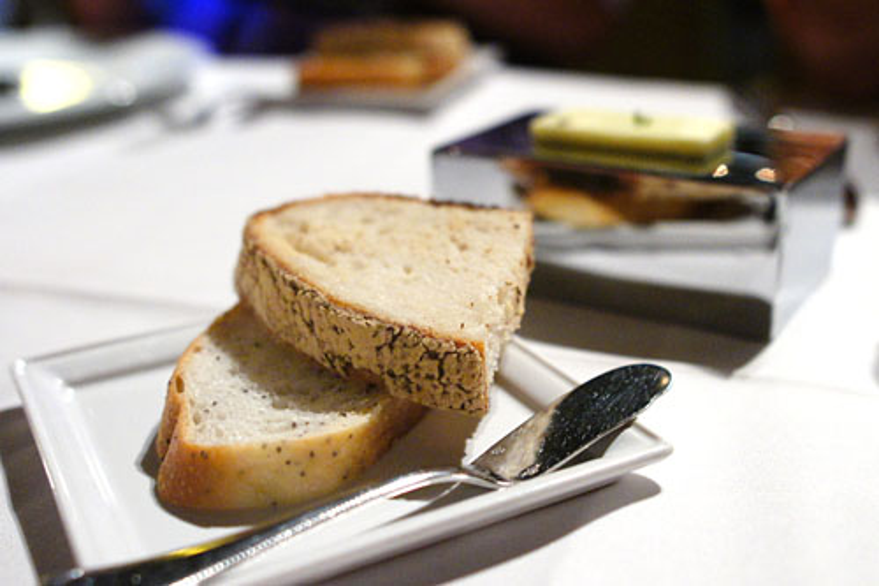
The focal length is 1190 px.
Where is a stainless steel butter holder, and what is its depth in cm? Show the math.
Pixel: (672, 226)
Endpoints: (433, 190), (830, 243)
Size in pixels = sqrt((830 - 433)^2 + (243 - 190)^2) = 401 px
Physical size: about 14.3 cm
Distance from the camera = focal length * physical size / size in pixels = 1190 * 14.3 / 401 = 42.4 cm
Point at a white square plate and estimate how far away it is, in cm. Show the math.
Pixel: (136, 525)
Endpoints: (41, 451), (663, 456)
Size in pixels = sqrt((663 - 41)^2 + (456 - 451)^2) = 622 px
Physical size: about 17.1 cm
Distance from the camera = focal length * physical size / size in pixels = 1190 * 17.1 / 622 = 32.7 cm
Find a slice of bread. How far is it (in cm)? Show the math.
Pixel: (394, 289)
Endpoints: (239, 257), (521, 314)
Size in pixels = sqrt((521 - 239)^2 + (314 - 257)^2) = 288 px
Physical size: about 8.8 cm
Distance from the camera = focal length * physical size / size in pixels = 1190 * 8.8 / 288 = 36.4 cm
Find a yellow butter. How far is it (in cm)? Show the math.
Pixel: (633, 132)
Endpoints: (531, 127), (732, 139)
Size in pixels = sqrt((732 - 531)^2 + (139 - 127)^2) = 201 px
Physical size: about 7.4 cm
Distance from the camera = focal length * physical size / size in pixels = 1190 * 7.4 / 201 = 43.8 cm
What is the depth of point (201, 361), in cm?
36.0
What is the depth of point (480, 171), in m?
0.462
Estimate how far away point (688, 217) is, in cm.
42.0
